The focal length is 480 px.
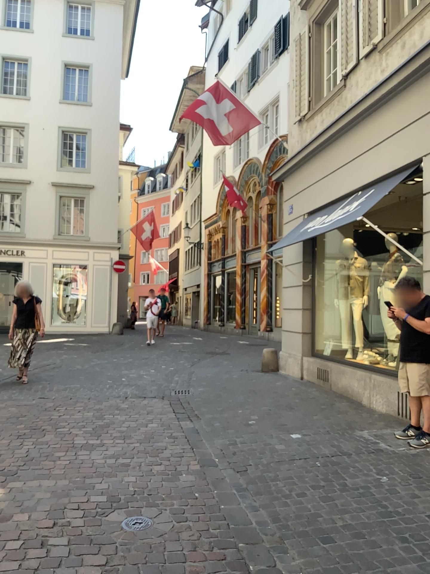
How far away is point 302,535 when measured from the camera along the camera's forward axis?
2.79m

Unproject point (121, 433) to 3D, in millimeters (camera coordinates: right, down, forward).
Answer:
(-918, 1423, 4656)

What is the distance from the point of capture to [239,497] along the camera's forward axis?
3305 mm

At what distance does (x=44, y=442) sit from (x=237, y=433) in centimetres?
181

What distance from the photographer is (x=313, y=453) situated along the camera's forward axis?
13.7ft

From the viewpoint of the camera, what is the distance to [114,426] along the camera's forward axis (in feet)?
16.0

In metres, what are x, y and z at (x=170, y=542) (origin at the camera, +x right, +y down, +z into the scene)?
(-0.25, 1.42, 2.66)

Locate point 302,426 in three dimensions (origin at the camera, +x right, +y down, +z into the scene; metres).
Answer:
(0.89, 1.45, 4.98)

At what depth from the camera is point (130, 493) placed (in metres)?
3.27

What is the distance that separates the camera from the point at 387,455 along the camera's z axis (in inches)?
161

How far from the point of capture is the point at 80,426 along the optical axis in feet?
15.9

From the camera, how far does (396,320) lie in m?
4.72

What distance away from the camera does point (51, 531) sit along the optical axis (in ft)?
8.91

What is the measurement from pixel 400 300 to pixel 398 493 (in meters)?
1.88
